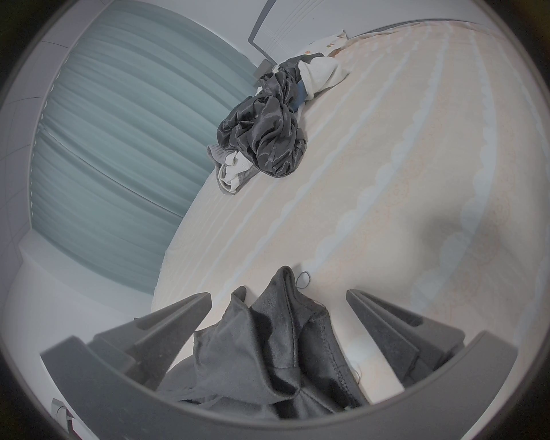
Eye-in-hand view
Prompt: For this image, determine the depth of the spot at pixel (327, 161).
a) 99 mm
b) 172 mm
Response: b

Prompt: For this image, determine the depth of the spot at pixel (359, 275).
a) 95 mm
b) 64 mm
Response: a

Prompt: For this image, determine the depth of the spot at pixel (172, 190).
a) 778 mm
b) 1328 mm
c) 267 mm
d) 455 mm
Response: b

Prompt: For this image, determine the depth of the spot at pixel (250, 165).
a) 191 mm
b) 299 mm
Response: b

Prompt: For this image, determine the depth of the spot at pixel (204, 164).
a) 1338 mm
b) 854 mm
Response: a

